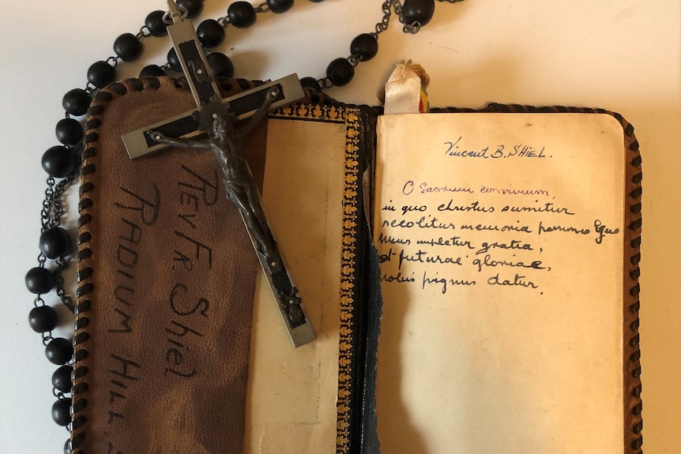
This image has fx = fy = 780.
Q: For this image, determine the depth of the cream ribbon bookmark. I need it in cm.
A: 28.2
